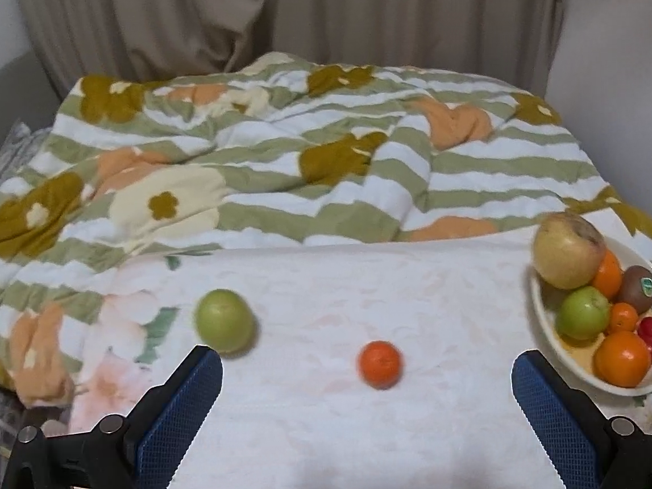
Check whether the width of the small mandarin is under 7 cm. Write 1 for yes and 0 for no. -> 1
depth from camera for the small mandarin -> 25.8 cm
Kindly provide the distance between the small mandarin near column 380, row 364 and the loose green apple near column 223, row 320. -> 12.9 cm
